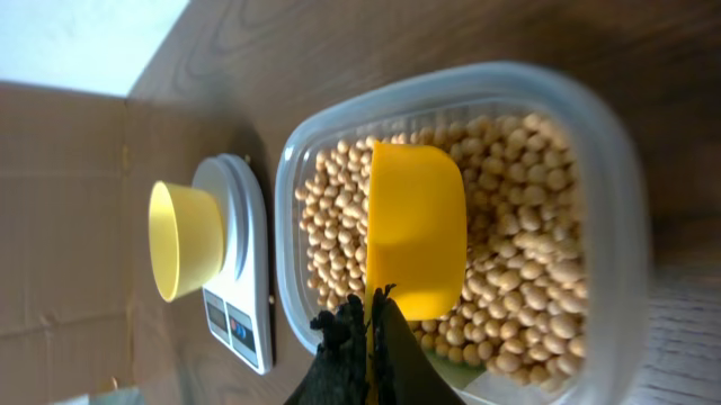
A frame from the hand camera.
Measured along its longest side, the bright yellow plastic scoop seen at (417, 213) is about 2.3 inches.
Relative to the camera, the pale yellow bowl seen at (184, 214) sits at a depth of 13.0 inches.
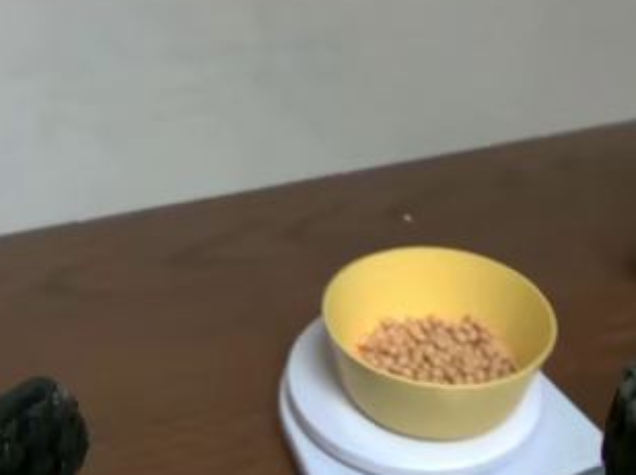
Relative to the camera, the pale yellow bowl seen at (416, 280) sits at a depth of 15.7 inches.
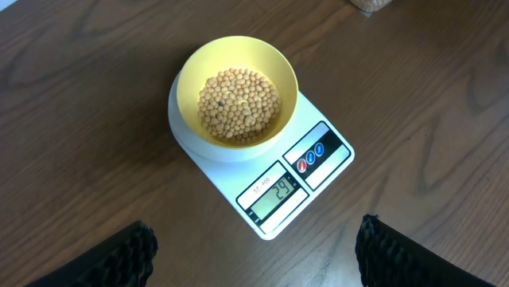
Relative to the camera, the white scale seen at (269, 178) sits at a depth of 11.7 inches.
